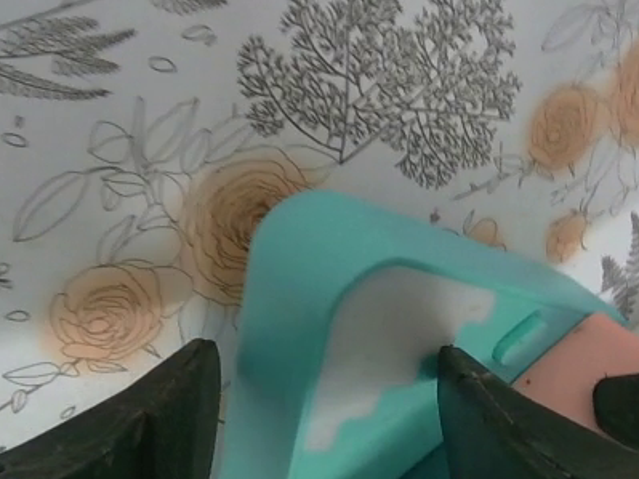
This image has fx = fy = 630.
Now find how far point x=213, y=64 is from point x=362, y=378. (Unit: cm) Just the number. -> 7.8
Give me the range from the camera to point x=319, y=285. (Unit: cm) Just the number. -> 12.5
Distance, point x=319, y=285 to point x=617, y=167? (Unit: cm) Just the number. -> 14.4
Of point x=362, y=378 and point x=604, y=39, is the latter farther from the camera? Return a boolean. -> true
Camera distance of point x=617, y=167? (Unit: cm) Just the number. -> 21.9
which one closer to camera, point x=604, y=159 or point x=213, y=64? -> point x=213, y=64
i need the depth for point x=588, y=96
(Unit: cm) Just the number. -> 20.1
